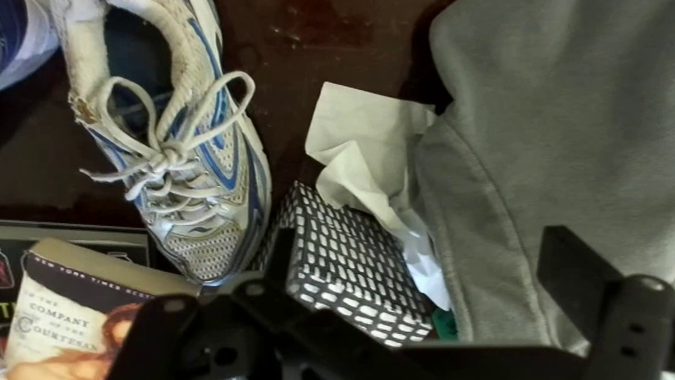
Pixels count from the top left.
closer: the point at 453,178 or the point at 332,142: the point at 453,178
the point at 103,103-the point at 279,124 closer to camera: the point at 103,103
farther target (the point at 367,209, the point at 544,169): the point at 367,209
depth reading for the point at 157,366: 88 mm
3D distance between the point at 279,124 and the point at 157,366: 306 mm
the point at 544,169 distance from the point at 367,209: 153 mm
